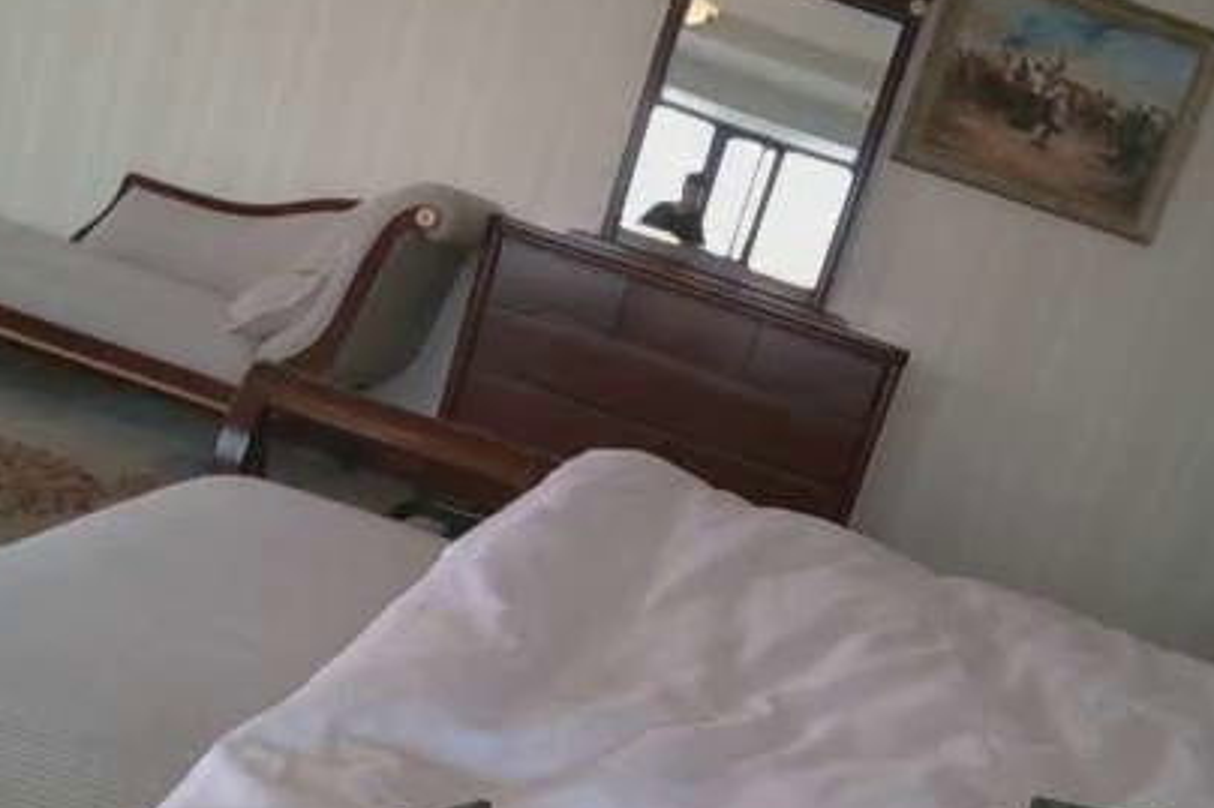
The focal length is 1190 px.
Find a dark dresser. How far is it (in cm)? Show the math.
Position in the image: (596, 343)
Edge pixels: (468, 316), (874, 436)
Span in the image = √((874 - 468)² + (436 - 316)²) = 423 px
Physical span ≈ 112.4 cm
Depth = focal length × physical span / span in the image = 1190 × 112.4 / 423 = 316.2 cm
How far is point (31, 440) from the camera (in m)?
2.84
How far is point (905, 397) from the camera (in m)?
3.62
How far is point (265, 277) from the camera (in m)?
3.43
